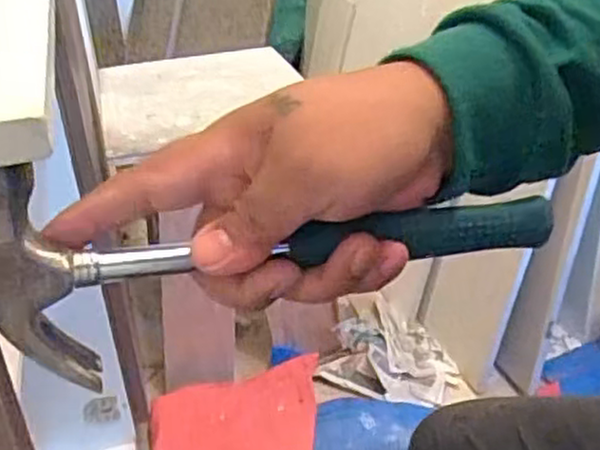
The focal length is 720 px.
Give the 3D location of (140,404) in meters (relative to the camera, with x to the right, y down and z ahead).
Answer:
(-0.305, 0.345, 1.398)

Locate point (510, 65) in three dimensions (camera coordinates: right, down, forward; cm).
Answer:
(9.1, -6.9, 31.1)

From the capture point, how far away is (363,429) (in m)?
1.279

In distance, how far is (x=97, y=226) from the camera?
0.947ft

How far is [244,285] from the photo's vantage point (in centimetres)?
29.4

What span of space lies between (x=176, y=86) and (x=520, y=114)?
1305mm

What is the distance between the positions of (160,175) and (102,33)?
2458mm

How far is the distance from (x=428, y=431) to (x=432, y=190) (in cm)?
42.3

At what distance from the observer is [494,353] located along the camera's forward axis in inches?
54.06

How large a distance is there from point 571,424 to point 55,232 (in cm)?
45.4

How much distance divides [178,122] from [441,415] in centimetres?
86.3

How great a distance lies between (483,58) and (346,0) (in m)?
1.644

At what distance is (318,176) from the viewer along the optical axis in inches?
10.66

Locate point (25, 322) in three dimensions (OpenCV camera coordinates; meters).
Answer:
(-0.104, 0.037, 0.277)

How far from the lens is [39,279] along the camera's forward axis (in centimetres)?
27.3

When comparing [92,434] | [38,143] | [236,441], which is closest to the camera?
[38,143]

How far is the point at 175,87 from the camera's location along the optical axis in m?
1.546

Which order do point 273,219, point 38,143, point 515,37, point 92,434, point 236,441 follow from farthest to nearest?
point 236,441, point 92,434, point 515,37, point 273,219, point 38,143

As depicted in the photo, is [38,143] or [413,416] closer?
[38,143]

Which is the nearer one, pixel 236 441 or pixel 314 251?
pixel 314 251

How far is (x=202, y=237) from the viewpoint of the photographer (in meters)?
0.288

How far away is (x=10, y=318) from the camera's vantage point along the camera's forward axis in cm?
27.5

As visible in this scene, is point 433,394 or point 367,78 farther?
point 433,394
